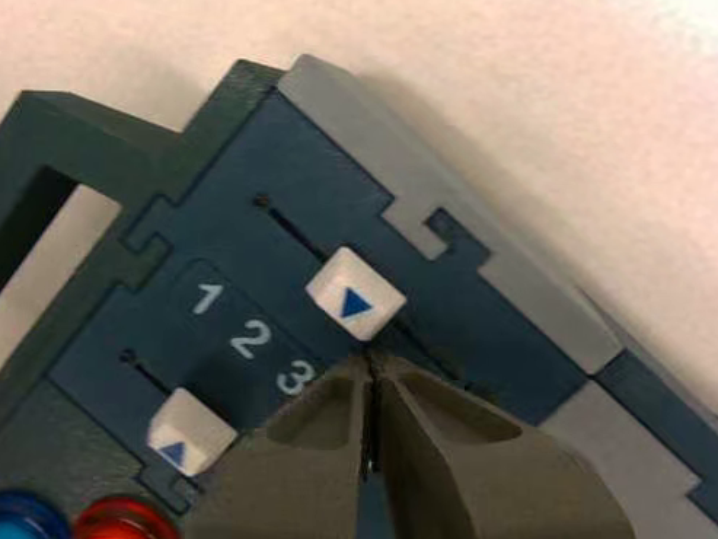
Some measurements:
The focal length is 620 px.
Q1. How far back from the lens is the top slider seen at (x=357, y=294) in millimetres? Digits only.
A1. 135

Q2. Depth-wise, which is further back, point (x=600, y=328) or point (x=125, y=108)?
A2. point (x=125, y=108)

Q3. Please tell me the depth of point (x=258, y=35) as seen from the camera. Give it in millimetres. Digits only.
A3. 219

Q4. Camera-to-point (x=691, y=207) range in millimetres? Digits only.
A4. 218

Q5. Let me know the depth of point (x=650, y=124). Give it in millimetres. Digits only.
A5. 213

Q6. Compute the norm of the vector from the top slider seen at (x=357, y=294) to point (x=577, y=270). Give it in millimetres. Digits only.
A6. 122

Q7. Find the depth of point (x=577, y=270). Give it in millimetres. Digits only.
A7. 227

